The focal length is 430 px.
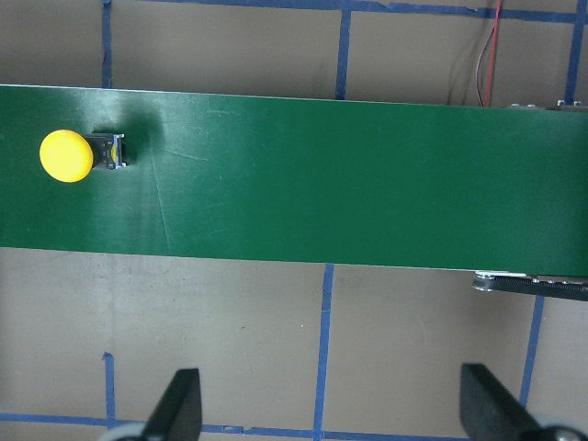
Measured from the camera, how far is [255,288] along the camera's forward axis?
0.477 metres

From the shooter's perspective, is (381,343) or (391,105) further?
(381,343)

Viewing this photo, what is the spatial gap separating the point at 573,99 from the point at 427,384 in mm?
347

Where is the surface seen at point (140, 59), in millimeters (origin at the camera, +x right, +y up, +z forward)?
(-160, 165, 437)

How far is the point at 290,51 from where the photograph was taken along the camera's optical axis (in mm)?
434

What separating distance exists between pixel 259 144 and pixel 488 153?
0.202 m

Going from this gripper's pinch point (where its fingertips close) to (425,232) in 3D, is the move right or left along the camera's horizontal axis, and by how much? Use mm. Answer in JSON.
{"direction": "right", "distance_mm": 107}

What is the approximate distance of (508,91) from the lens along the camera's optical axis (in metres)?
0.438

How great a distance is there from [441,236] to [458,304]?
0.128 meters

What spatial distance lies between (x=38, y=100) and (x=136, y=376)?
1.033ft

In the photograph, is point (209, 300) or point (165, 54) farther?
point (209, 300)

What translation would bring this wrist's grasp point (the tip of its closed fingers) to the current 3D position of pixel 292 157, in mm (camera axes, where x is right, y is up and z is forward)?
(-15, 114, 219)

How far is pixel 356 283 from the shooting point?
475 mm

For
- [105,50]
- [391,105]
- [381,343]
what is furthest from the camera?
[381,343]

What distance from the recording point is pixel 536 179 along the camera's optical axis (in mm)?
382

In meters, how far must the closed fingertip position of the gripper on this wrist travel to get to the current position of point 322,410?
0.379

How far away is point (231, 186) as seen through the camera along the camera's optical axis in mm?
385

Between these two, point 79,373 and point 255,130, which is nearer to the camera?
point 255,130

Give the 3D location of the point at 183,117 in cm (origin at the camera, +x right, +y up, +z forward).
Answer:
(-9.9, 9.1, 37.5)

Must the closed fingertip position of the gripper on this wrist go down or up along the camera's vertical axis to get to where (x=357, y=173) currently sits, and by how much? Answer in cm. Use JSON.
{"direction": "up", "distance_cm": 10.0}

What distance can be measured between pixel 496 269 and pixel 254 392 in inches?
11.80

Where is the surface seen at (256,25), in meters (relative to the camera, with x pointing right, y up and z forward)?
(-0.039, 0.197, 0.430)

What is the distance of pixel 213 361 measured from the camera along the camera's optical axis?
1.616ft

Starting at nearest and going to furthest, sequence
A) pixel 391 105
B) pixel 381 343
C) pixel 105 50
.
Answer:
pixel 391 105
pixel 105 50
pixel 381 343

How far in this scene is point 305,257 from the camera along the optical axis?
394 millimetres

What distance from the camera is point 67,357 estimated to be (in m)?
0.494

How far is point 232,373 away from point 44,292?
0.232 m
